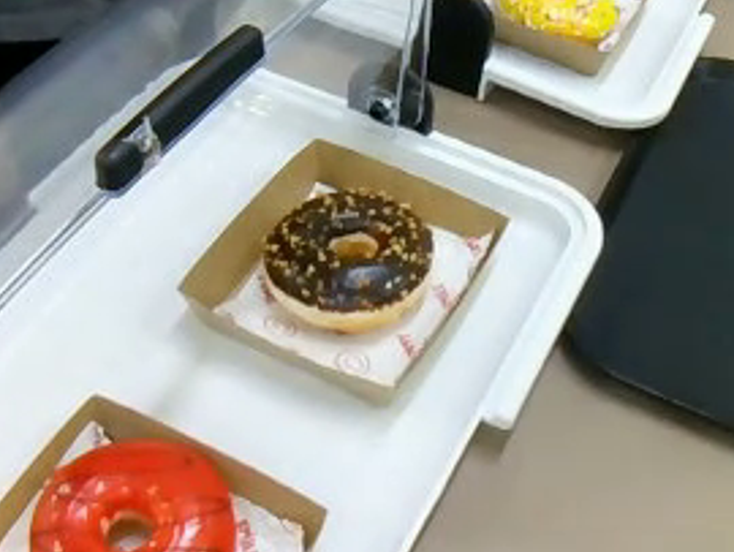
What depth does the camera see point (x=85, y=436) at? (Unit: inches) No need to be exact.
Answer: About 18 inches.
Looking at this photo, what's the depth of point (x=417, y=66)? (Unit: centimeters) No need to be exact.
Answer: Point (x=417, y=66) sits about 59 centimeters away.
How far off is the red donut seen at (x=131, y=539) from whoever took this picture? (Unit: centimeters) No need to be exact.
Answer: Depth: 43 centimeters.
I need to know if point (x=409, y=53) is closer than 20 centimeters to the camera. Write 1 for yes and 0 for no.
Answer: 0
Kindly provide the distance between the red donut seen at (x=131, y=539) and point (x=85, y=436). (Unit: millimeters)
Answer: I get 66 millimeters.
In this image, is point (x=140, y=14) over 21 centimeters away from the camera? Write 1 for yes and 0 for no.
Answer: 1
